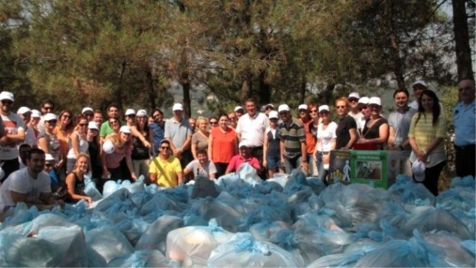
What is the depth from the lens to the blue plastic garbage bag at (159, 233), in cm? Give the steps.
Edge pixels: (135, 249), (183, 219)
True size across the line of sight ≈ 36.4 cm
Size in the image = √((183 − 135)² + (249 − 219)²) = 57 px
Focal length ≈ 720 px
Depth = focal length × true size / size in the image = 720 × 36.4 / 57 = 459.8 cm
